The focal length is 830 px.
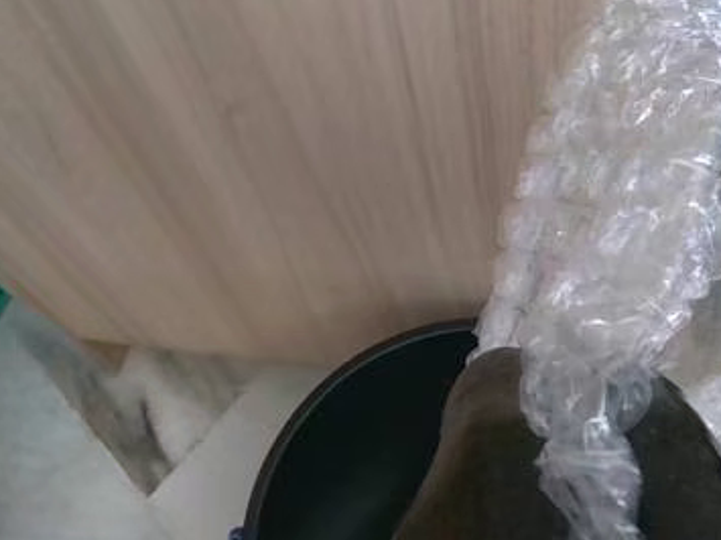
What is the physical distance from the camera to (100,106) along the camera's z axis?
490 mm

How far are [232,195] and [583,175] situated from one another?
1.463 ft

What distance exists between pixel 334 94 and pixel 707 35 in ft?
1.093

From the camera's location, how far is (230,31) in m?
0.412

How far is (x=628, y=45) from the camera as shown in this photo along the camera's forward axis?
0.117m

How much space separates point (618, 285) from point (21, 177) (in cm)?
56.2

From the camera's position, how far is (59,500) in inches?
33.75

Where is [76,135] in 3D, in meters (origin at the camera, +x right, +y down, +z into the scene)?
(-0.168, -0.079, 0.523)

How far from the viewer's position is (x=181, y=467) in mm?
842

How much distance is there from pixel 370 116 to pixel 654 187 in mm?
354

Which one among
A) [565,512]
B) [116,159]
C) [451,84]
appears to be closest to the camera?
[565,512]

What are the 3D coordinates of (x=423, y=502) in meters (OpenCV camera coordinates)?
(0.005, 0.018, 0.063)

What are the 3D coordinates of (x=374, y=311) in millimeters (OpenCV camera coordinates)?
(11, 33, 637)

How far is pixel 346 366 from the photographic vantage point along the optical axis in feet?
1.744

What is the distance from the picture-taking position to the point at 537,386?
0.228ft

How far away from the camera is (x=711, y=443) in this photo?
0.064 m

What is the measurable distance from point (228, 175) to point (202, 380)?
41.3cm

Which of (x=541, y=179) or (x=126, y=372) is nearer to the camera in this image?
(x=541, y=179)

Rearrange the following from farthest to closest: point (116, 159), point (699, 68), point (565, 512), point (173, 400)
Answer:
point (173, 400)
point (116, 159)
point (699, 68)
point (565, 512)

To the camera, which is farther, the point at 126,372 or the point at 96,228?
the point at 126,372

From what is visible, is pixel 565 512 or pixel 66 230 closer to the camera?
pixel 565 512

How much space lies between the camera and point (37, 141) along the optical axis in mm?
538

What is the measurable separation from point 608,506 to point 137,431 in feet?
2.842
